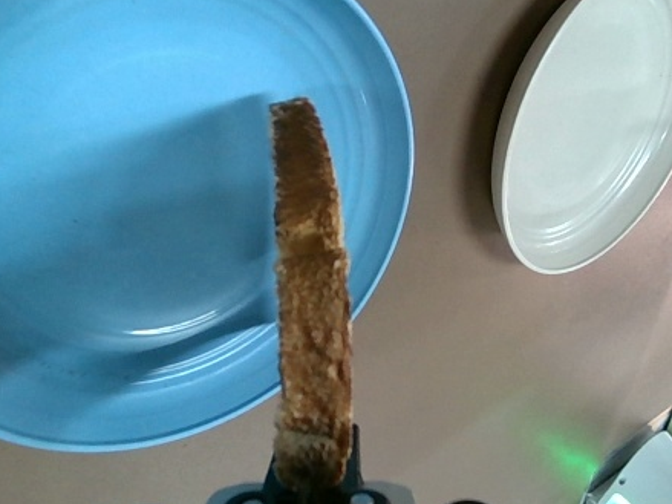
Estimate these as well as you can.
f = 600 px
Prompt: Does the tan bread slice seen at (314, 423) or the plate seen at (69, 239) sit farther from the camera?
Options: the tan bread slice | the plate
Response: the plate

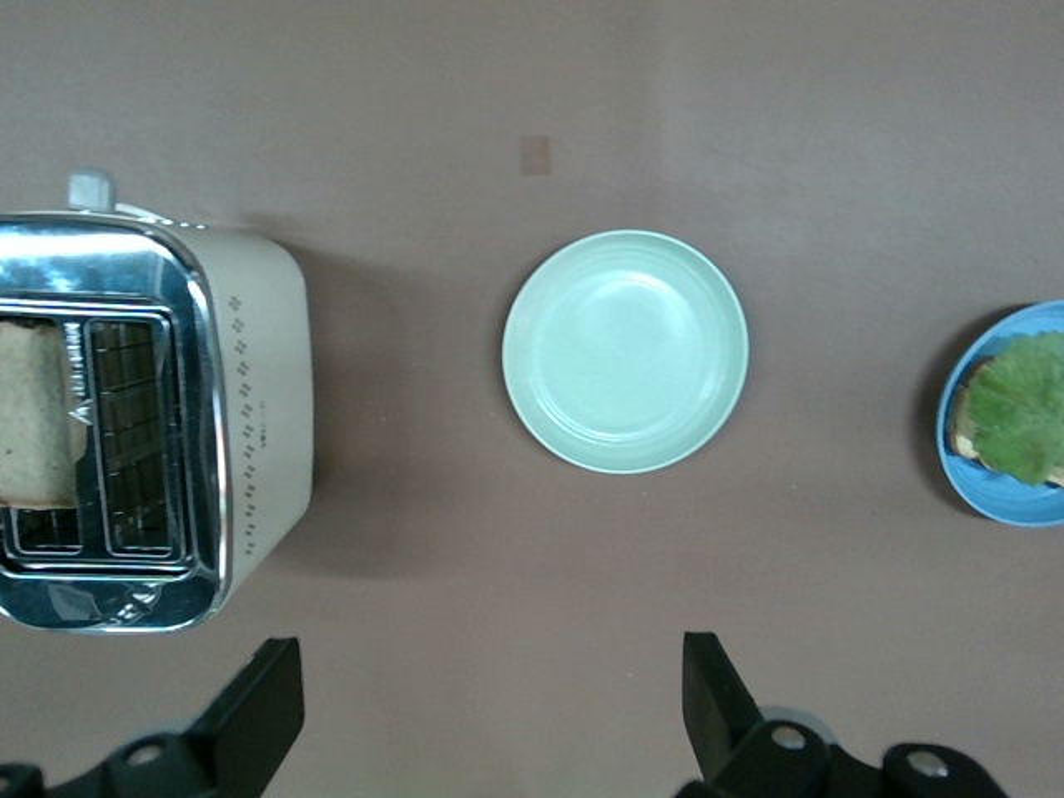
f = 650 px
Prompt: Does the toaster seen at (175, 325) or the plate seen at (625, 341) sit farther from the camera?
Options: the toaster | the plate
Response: the plate

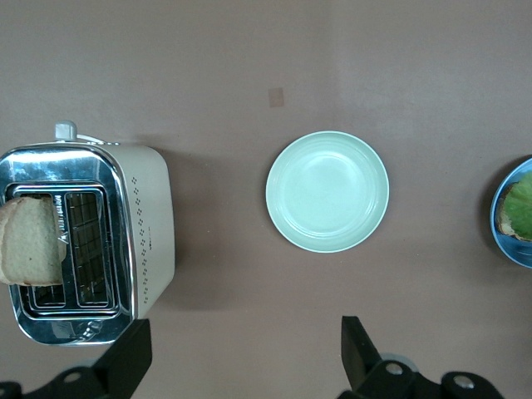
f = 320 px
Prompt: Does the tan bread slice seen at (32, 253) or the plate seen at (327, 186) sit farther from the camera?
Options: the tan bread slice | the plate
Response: the plate

